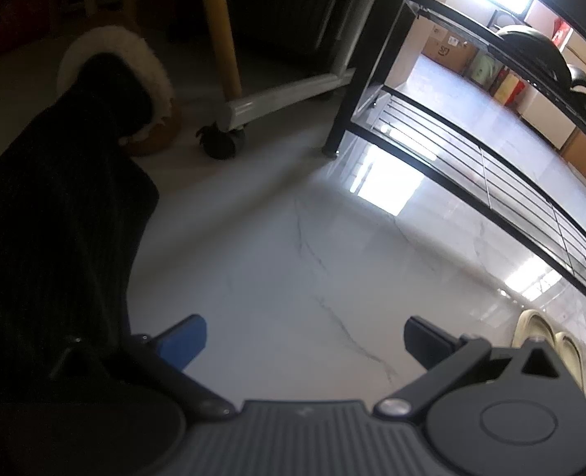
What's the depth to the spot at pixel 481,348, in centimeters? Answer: 8.0 centimeters, roughly.
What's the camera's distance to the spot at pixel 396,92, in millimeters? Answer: About 577 millimeters.
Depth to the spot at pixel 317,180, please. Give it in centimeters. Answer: About 35.7 centimeters.
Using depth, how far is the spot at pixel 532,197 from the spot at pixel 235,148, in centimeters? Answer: Best guess: 77.3 centimeters.
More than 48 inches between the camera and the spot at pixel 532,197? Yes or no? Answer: No.
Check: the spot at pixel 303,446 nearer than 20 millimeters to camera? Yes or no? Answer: No.
